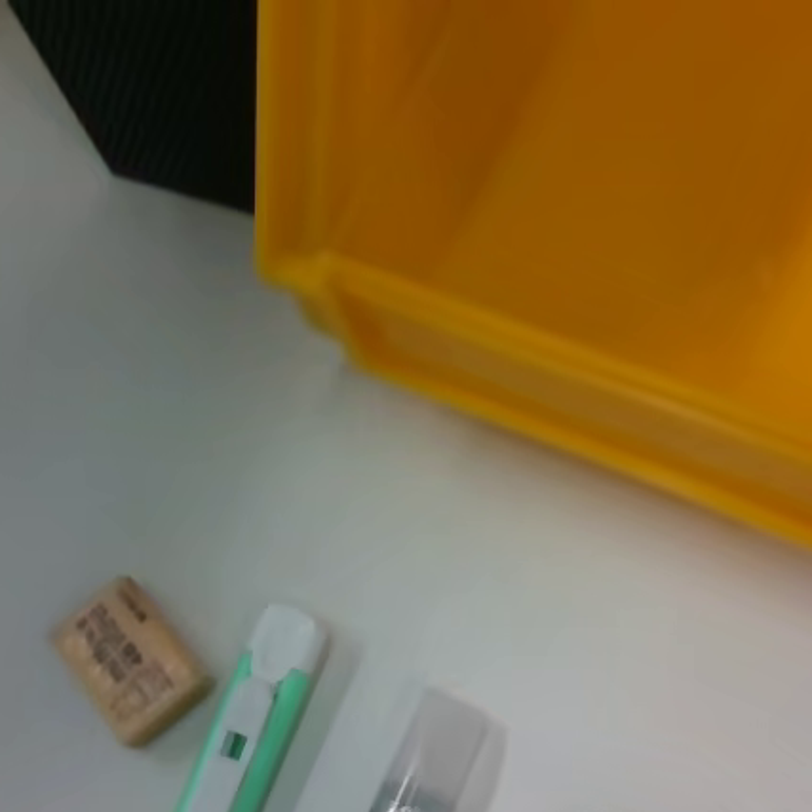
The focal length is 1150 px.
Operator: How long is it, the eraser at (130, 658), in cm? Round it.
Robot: 3
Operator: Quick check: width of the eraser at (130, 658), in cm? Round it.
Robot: 2
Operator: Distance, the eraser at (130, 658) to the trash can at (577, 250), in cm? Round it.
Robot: 14
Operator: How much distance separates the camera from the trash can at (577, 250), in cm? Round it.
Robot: 27
